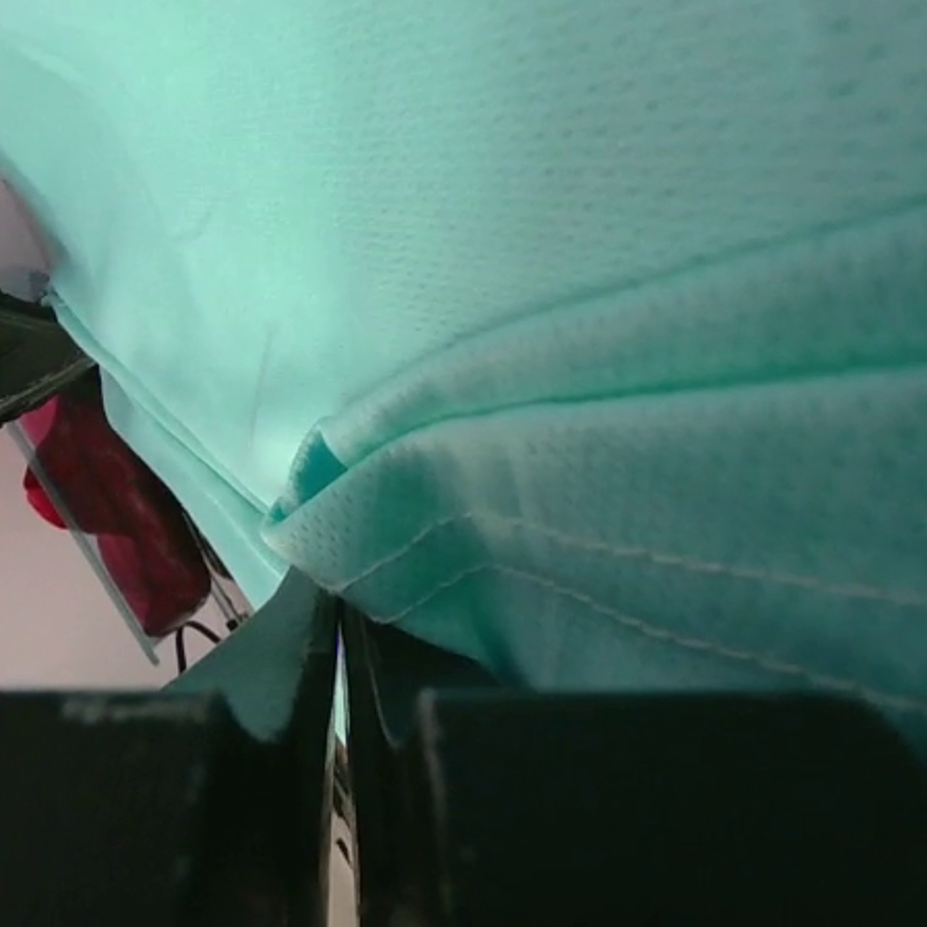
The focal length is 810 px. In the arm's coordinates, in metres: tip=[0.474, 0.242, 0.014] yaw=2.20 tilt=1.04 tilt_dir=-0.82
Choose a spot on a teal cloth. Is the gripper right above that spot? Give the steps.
Teal cloth: at (534, 286)
Spot straight below the gripper: (435, 491)
Offset right in the image: about 0.011 m
Offset up in the image: about 0.064 m
Image right, in the arm's axes = (cos(yaw), sin(yaw)) = (cos(2.20), sin(2.20)) = (-0.589, 0.808)
Image up, in the arm's axes = (-sin(yaw), cos(yaw)) = (-0.808, -0.589)
Move = offset right * image right + offset up * image up = 0.011 * (-0.589, 0.808) + 0.064 * (-0.808, -0.589) = (-0.058, -0.029) m
New position = tip + move = (0.474, 0.242) + (-0.058, -0.029) = (0.416, 0.213) m
Distance to move = sqrt((-0.058)^2 + (-0.029)^2) = 0.065 m
Lined up (within 0.02 m)? 0.065 >= 0.02, so no
